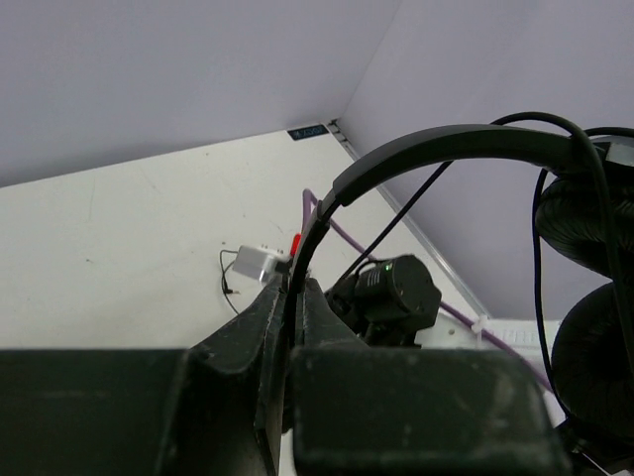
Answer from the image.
Could you estimate how far point (217, 289) is from the camera?
=> about 621 mm
I need the actual distance from point (24, 270) to point (155, 30), not the on-screen one.
=> about 378 mm
Roughly how far is point (463, 194) from point (429, 45) in the actual scene?
=> about 302 mm
So which is further, point (463, 194) or point (24, 270)?
=> point (463, 194)
How far back from the lens is point (48, 125)?
=> about 554 mm
What's the distance from my viewpoint to point (155, 30)?
=> about 529 mm
How far is point (339, 258) from where the picture was taken?
=> about 740 mm
Q: distance between point (339, 258) and point (217, 289)?
=> about 239 mm
